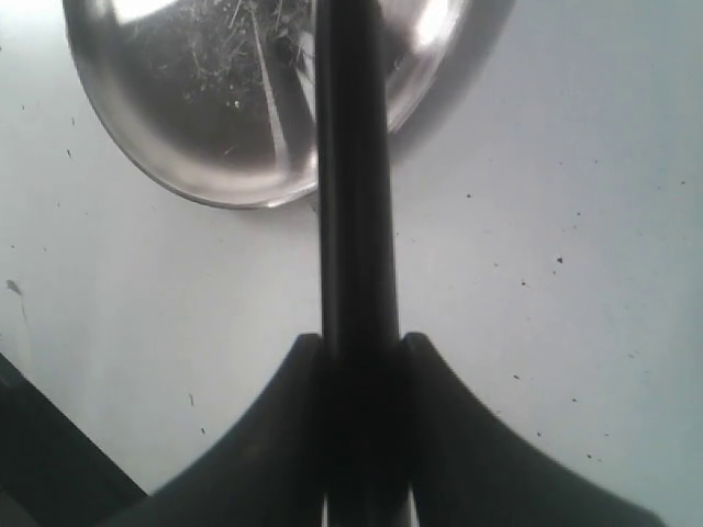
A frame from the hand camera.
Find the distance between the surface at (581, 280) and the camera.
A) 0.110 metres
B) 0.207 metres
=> B
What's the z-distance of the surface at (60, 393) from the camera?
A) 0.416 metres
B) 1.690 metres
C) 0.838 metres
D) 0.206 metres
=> A
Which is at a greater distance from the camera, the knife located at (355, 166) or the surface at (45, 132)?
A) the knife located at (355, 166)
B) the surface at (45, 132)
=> B
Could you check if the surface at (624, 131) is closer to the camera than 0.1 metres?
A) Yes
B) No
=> B
